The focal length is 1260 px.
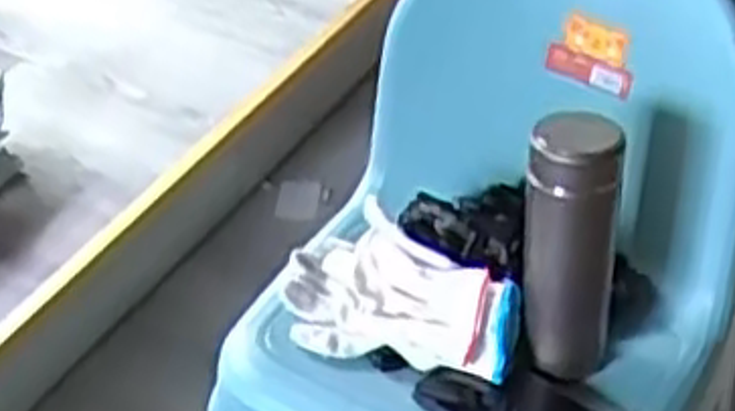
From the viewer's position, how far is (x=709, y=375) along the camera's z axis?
0.918m

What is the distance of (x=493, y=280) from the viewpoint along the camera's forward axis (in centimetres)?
86.3

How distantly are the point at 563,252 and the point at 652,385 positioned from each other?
0.123 metres

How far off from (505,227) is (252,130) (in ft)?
1.579

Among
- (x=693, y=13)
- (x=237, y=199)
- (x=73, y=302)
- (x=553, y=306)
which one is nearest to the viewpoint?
(x=693, y=13)

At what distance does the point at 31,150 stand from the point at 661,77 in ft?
2.299

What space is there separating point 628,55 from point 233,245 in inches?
23.50

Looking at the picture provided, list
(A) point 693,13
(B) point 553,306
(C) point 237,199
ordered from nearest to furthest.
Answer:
(A) point 693,13, (B) point 553,306, (C) point 237,199

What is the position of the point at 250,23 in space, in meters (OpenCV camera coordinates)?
(-0.127, -0.197, 1.387)

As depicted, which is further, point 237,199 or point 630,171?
point 237,199

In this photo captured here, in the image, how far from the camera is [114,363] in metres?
1.254

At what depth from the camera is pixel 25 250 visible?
1190 mm

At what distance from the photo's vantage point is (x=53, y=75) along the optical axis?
135.4 cm

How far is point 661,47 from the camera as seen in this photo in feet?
2.761

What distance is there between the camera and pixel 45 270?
116.3 centimetres

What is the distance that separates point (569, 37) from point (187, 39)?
631 millimetres

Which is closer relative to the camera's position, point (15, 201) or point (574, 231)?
point (574, 231)

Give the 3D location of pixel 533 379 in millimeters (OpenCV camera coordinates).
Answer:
(115, 120, 863)

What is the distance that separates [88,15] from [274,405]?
76.2cm

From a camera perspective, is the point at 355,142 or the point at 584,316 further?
the point at 355,142

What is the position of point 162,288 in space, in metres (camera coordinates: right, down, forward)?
(-0.213, 0.087, 1.314)

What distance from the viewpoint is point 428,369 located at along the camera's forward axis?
88.1 centimetres

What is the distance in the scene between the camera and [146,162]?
133.7 cm
